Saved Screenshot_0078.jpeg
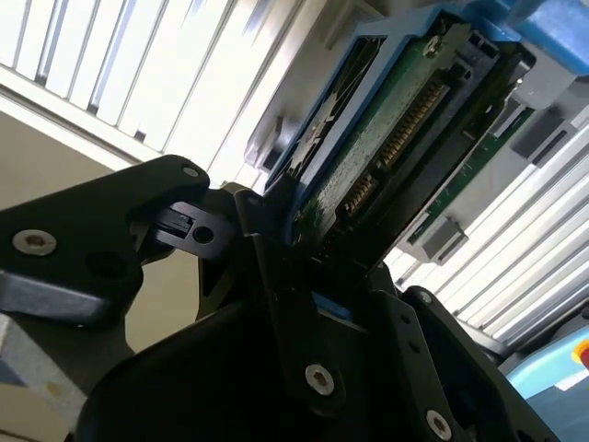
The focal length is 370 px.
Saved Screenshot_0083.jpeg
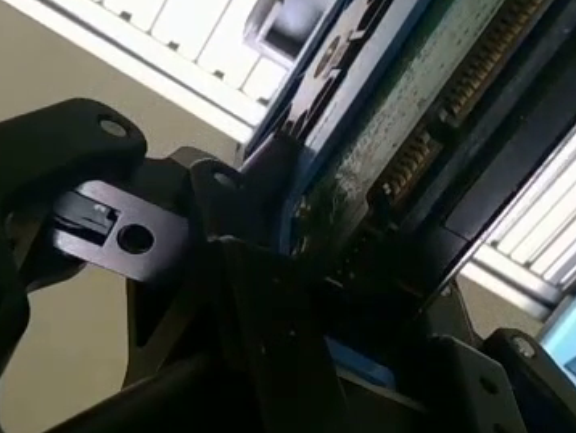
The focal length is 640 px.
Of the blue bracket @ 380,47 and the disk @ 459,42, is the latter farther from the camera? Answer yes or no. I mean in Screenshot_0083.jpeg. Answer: no
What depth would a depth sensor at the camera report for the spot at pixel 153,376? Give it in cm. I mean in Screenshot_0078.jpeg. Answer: 6.3
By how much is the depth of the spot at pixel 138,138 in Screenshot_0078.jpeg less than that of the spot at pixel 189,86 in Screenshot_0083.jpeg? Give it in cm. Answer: 20.0
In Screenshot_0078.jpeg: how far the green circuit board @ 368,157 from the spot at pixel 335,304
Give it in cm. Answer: 4.6
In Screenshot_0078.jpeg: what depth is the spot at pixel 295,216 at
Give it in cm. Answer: 13.6
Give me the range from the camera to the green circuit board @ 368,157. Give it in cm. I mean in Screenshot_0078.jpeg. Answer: 10.8
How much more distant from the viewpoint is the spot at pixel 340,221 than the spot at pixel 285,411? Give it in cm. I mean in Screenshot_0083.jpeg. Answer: 4.3
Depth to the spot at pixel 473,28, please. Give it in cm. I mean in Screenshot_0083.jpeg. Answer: 10.6
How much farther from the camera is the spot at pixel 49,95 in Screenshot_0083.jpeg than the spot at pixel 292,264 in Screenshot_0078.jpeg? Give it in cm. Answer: 126.4
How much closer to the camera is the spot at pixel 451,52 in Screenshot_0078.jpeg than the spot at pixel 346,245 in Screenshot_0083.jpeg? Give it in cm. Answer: 2.0
